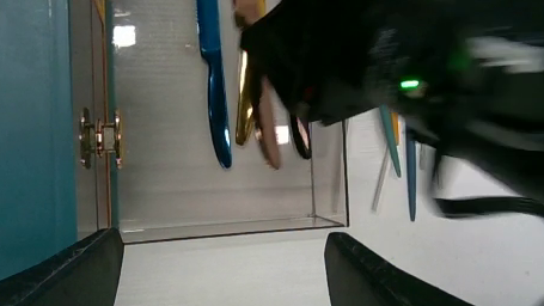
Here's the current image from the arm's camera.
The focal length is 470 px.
1. How far forward must the end effector still travel before its fingertips draw level with the blue knife at (x=209, y=35)?
11.4 inches
2. What left-right shift would put the TCP in line with the blue knife at (x=209, y=35)?
left: 0.9 inches
